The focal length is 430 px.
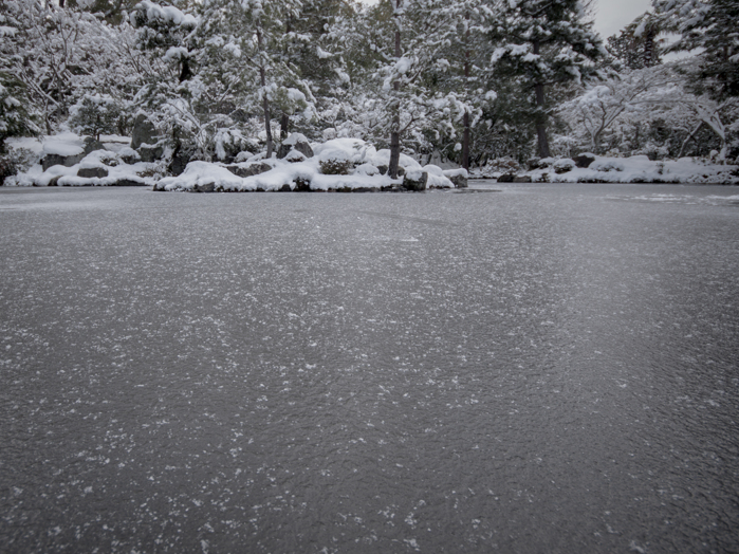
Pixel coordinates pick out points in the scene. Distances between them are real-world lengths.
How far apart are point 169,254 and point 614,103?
746 inches

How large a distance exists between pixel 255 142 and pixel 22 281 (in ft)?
32.8

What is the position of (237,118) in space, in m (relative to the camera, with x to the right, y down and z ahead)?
(-4.10, -4.86, 12.51)

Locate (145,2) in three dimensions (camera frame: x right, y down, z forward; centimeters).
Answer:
(-561, -687, 968)

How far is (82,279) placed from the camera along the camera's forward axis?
2.05 metres

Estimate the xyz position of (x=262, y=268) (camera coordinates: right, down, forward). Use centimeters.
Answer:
(-63, -6, 243)

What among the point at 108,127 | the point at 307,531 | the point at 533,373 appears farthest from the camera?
the point at 108,127

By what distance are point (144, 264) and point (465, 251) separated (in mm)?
2092

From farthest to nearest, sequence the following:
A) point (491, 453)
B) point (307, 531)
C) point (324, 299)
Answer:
point (324, 299) → point (491, 453) → point (307, 531)

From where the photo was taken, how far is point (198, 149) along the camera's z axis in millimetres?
10792

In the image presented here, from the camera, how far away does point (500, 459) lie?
93 cm

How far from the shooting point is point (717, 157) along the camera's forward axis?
47.1ft

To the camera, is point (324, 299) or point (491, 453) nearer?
point (491, 453)

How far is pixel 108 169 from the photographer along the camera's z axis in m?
11.0

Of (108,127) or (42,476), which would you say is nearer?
(42,476)

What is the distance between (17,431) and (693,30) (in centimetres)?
1585

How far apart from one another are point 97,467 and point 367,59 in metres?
13.2

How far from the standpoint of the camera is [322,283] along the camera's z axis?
84.9 inches

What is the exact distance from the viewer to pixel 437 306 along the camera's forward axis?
189cm

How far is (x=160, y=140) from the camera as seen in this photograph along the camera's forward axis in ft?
37.6

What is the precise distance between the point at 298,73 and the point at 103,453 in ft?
33.6

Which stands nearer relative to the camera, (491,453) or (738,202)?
(491,453)

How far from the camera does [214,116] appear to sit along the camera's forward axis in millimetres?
10452
